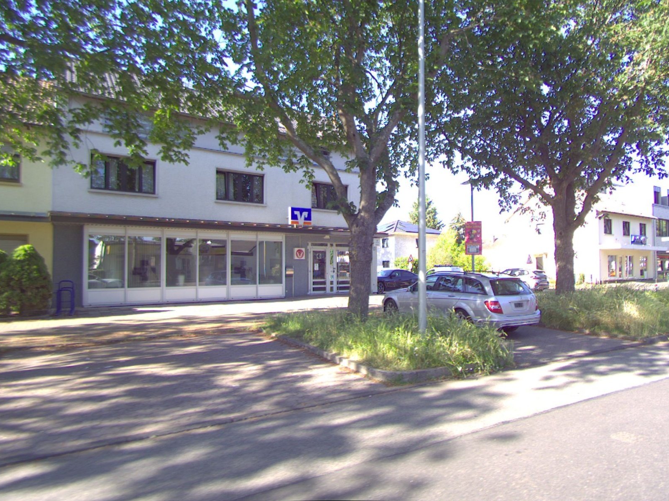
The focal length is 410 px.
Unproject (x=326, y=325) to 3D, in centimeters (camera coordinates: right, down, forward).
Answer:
(-16, 142, 811)

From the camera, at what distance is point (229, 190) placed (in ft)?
59.9

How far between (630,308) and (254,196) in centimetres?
1464

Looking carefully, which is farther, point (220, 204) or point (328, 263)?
point (328, 263)

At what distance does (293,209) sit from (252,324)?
838 cm

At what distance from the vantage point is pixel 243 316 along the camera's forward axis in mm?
11711

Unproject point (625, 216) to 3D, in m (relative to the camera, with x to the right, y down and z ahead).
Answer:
(27.45, -3.06, 38.42)

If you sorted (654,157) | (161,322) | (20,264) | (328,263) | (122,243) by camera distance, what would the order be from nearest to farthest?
(161,322) → (20,264) → (654,157) → (122,243) → (328,263)

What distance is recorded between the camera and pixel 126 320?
11.0 metres

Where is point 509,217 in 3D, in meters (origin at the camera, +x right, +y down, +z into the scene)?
(17.80, -3.23, 41.56)

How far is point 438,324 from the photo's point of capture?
7538 mm

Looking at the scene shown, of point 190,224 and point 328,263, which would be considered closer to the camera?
point 190,224

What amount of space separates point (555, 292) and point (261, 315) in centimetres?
889

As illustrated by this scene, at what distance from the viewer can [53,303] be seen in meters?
14.2

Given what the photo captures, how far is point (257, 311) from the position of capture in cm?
1279

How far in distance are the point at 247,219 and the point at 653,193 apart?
44.9 metres

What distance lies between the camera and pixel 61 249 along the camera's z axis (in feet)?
47.3

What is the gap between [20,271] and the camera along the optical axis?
11403 millimetres

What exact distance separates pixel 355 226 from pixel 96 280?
35.6 ft

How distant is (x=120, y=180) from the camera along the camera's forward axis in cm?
1576

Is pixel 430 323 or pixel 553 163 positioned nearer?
pixel 430 323

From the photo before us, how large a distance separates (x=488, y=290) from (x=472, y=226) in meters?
6.61

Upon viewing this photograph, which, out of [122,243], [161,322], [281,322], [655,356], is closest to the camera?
[655,356]
